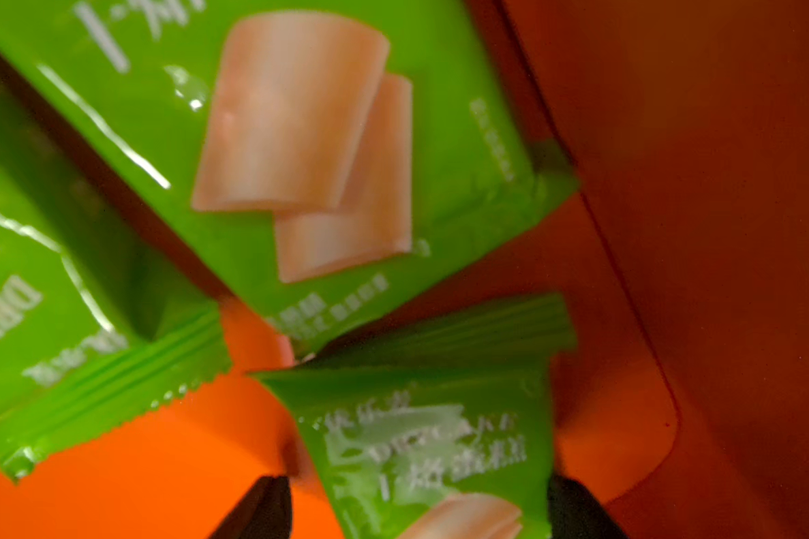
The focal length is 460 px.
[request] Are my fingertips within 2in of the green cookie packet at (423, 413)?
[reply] Yes
